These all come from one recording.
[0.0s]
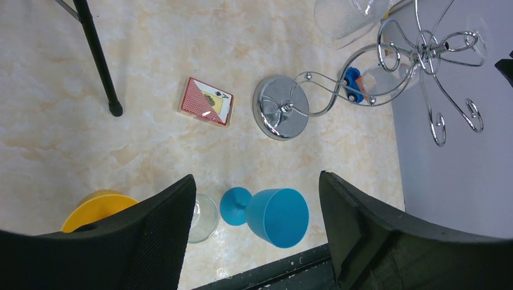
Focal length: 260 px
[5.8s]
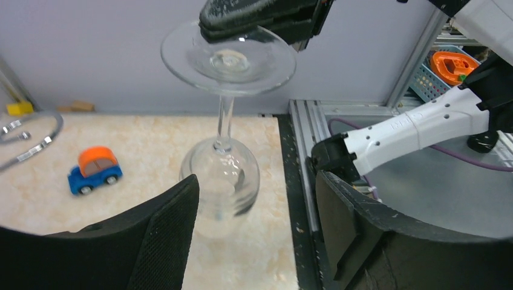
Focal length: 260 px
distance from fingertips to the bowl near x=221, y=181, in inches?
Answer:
1.9 inches
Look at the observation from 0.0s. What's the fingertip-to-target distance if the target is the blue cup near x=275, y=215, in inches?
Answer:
10.9 inches
